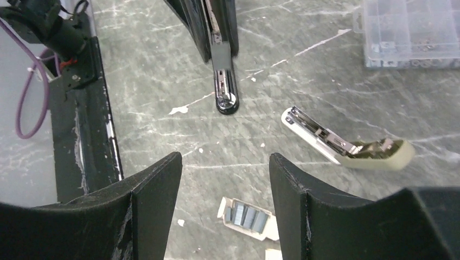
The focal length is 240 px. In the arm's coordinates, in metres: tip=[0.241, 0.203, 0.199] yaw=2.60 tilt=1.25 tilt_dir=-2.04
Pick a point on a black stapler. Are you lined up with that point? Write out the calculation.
Black stapler: at (210, 39)
Going straight down, the gripper lands at: (260, 191)
Offset right in the picture: about -0.003 m
Offset up in the picture: about 0.072 m
Picture right, in the arm's axes = (cos(yaw), sin(yaw)) = (cos(2.60), sin(2.60)) = (-0.857, 0.516)
Picture up, in the arm's axes = (-sin(yaw), cos(yaw)) = (-0.516, -0.857)
Move = offset right * picture right + offset up * picture up = -0.003 * (-0.857, 0.516) + 0.072 * (-0.516, -0.857) = (-0.035, -0.063) m
New position = tip + move = (0.241, 0.203) + (-0.035, -0.063) = (0.206, 0.140) m
Distance to move = sqrt((-0.035)^2 + (-0.063)^2) = 0.072 m
Lined up (within 0.02 m)? 0.072 >= 0.02, so no
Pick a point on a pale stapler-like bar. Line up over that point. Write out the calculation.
Pale stapler-like bar: at (385, 154)
Going straight down, the gripper lands at: (260, 191)
Offset right in the picture: about 0.126 m
Offset up in the picture: about 0.019 m
Picture right, in the arm's axes = (cos(yaw), sin(yaw)) = (cos(2.60), sin(2.60)) = (-0.857, 0.516)
Picture up, in the arm's axes = (-sin(yaw), cos(yaw)) = (-0.516, -0.857)
Move = offset right * picture right + offset up * picture up = 0.126 * (-0.857, 0.516) + 0.019 * (-0.516, -0.857) = (-0.118, 0.049) m
New position = tip + move = (0.241, 0.203) + (-0.118, 0.049) = (0.123, 0.252) m
Distance to move = sqrt((-0.118)^2 + 0.049^2) = 0.128 m
Already lined up (within 0.02 m)? 0.128 >= 0.02, so no
